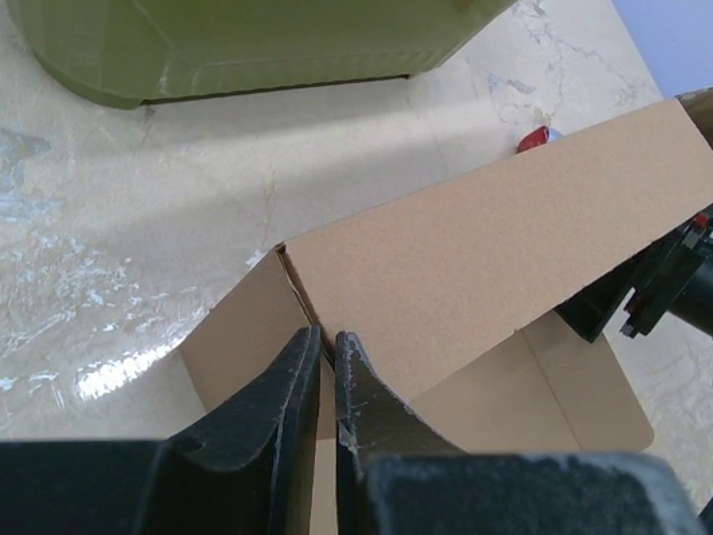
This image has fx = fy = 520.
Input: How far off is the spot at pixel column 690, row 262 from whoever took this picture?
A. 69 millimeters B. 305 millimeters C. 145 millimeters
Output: B. 305 millimeters
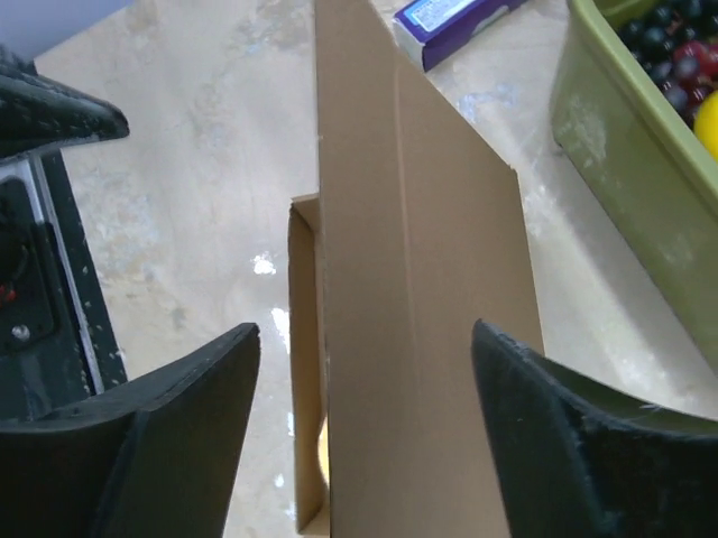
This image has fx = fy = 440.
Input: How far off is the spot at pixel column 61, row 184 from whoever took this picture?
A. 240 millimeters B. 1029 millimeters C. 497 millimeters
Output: C. 497 millimeters
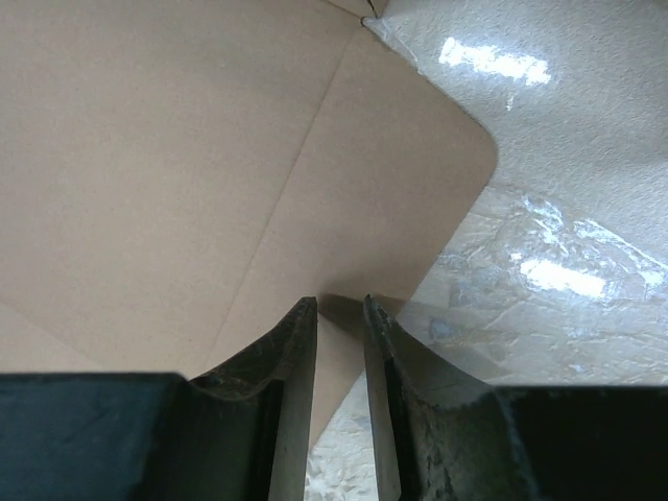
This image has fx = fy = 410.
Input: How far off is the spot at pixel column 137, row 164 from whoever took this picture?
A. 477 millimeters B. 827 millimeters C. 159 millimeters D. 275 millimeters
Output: C. 159 millimeters
